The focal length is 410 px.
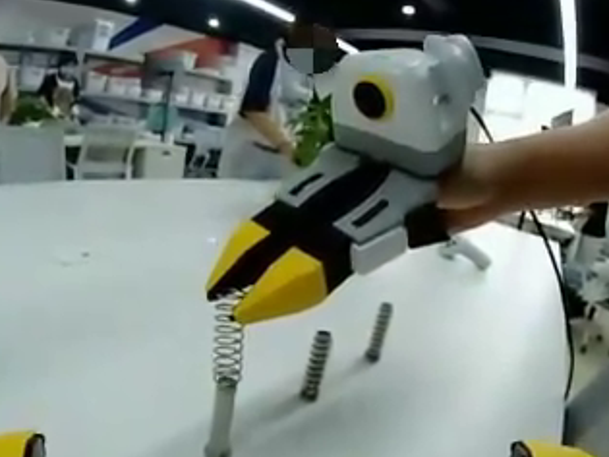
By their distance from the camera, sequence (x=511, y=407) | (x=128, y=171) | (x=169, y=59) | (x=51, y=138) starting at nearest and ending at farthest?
(x=511, y=407) < (x=51, y=138) < (x=128, y=171) < (x=169, y=59)

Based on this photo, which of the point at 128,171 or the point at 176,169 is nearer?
the point at 128,171

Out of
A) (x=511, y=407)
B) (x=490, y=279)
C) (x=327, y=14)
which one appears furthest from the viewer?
(x=327, y=14)

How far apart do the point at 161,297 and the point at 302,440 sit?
0.251 metres

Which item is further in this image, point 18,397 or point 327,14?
point 327,14

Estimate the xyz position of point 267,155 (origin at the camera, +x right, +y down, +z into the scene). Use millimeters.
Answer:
(-153, -305, 1698)

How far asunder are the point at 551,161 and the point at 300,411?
26.0 cm

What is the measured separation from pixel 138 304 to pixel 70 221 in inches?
14.27

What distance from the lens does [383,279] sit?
642 mm

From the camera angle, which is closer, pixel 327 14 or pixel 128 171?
pixel 128 171

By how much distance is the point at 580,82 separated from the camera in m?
4.107

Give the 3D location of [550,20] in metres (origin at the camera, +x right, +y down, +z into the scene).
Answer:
(2.664, -2.289, 3.432)

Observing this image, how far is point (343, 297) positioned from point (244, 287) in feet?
1.095

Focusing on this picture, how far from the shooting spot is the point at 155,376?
28.5 centimetres

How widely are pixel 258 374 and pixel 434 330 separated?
25.1cm

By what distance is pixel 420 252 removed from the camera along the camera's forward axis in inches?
34.94

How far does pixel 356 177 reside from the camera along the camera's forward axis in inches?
9.70

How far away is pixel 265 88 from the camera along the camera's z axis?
61.33 inches

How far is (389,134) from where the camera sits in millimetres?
225

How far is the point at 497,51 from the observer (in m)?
4.619

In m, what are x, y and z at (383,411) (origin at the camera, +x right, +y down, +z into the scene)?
(0.064, 0.143, 0.296)

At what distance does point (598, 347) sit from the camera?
2.568 metres

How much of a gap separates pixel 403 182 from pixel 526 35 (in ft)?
16.971
